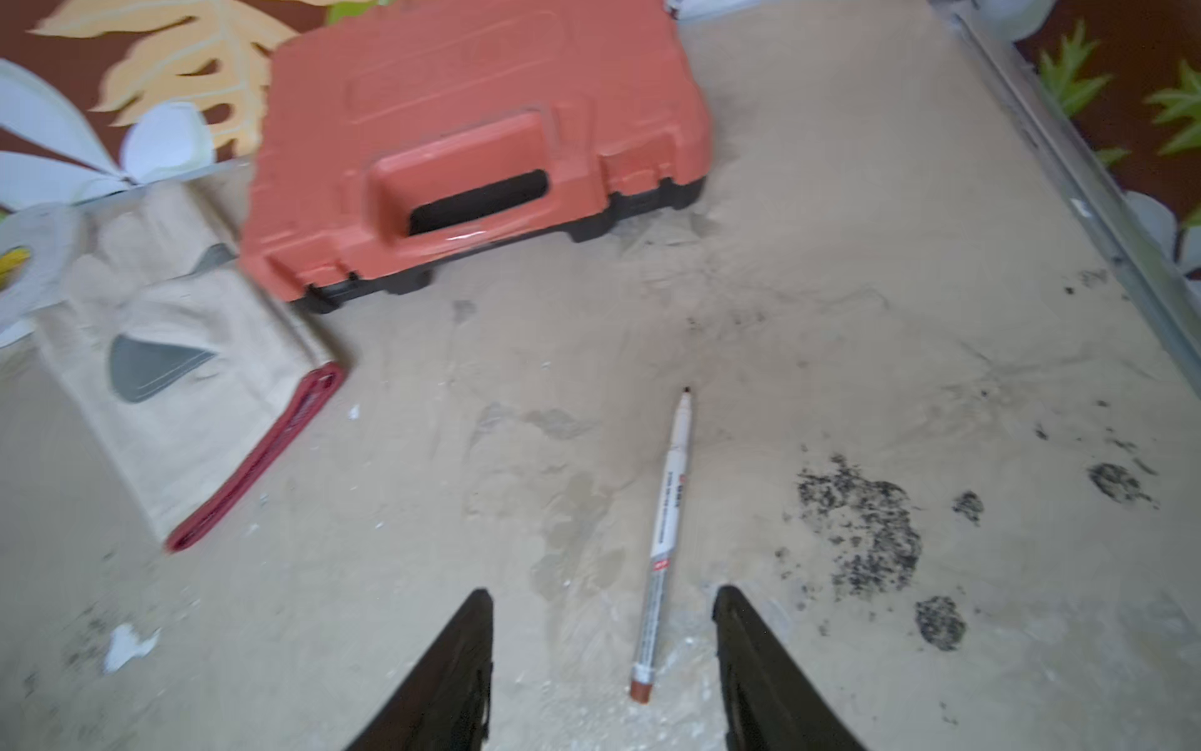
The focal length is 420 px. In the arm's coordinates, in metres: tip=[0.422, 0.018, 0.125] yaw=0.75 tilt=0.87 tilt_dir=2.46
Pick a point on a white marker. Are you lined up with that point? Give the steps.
White marker: pixel (677, 455)
Going straight down, the gripper lands at: (639, 588)
Gap right in the image ≈ 0.021 m
Gap up in the image ≈ 0.056 m
Image right, in the arm's axes = (cos(yaw), sin(yaw)) = (cos(0.75), sin(0.75)) = (0.732, 0.682)
Image up, in the arm's axes = (-sin(yaw), cos(yaw)) = (-0.682, 0.732)
Move = gap right * image right + gap up * image up = 0.021 * (0.732, 0.682) + 0.056 * (-0.682, 0.732) = (-0.023, 0.055) m
New position = tip + move = (0.422, 0.018) + (-0.023, 0.055) = (0.399, 0.073) m
Length of the move = sqrt((-0.023)^2 + 0.055^2) = 0.060 m
Lined up (within 0.02 m)? 0.060 >= 0.02, so no
